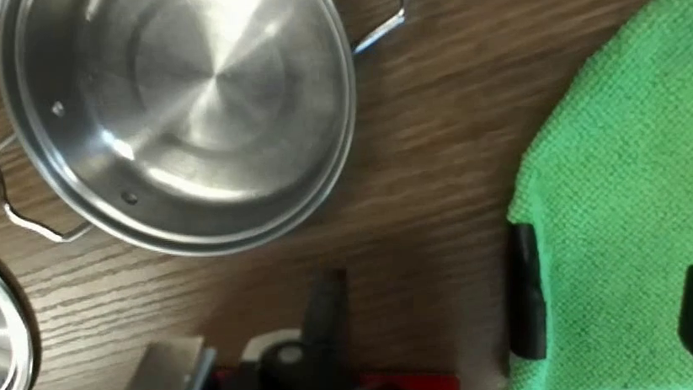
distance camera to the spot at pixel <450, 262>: 21.7 centimetres
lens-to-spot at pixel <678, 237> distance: 18.3 centimetres
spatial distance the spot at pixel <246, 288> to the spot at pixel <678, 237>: 15.2 centimetres
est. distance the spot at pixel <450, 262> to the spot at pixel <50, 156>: 13.3 centimetres
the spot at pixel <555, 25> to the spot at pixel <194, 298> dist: 16.2 centimetres
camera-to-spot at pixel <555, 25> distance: 18.6 centimetres
